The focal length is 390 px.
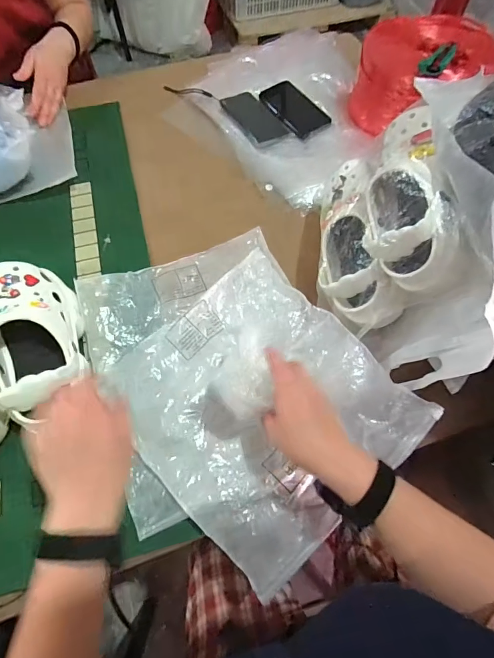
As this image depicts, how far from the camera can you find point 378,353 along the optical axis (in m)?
0.547

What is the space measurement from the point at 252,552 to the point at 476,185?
1.554 ft

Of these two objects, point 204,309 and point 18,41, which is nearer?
point 204,309

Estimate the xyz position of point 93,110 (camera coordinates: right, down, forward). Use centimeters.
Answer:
(-31.9, -45.5, 80.5)

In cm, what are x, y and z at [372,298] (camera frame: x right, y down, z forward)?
(16.1, -3.9, 49.6)

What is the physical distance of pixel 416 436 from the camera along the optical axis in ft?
1.512

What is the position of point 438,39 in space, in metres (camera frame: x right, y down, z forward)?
(0.353, -0.533, 0.711)

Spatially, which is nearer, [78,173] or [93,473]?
[93,473]

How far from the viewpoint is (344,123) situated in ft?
2.427

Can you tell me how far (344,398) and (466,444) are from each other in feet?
0.899

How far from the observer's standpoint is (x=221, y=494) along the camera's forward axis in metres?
0.468

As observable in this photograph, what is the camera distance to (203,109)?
773 millimetres

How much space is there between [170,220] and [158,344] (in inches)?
9.58

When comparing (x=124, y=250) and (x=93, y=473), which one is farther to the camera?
(x=124, y=250)

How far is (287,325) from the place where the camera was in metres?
0.543

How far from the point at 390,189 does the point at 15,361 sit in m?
0.517

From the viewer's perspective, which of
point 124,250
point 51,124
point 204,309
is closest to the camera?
point 204,309

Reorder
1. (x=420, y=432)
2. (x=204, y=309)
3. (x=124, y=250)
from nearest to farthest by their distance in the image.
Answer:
(x=420, y=432) → (x=204, y=309) → (x=124, y=250)

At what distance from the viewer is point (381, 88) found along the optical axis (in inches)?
28.13

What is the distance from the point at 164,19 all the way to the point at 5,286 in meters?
1.736

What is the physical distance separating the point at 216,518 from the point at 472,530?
27.0cm

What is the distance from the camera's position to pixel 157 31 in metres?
1.697

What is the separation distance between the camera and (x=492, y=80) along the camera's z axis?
423 millimetres
